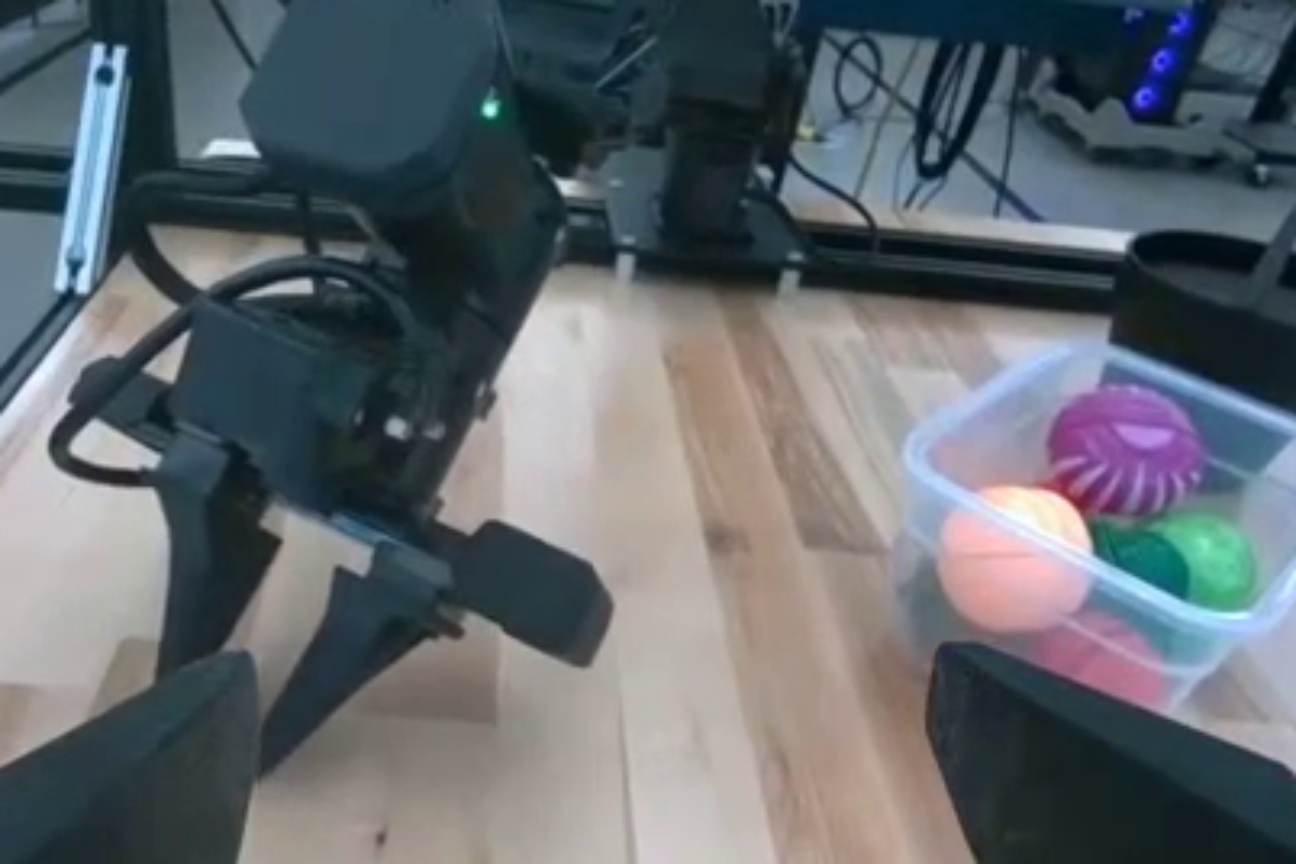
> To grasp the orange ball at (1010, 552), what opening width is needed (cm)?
4.7 centimetres
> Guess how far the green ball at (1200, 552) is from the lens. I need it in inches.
15.5 inches
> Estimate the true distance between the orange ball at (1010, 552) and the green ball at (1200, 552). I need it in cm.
11.6 centimetres
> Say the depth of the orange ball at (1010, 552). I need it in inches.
13.2 inches
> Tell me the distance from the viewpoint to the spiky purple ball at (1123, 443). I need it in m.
0.409 metres
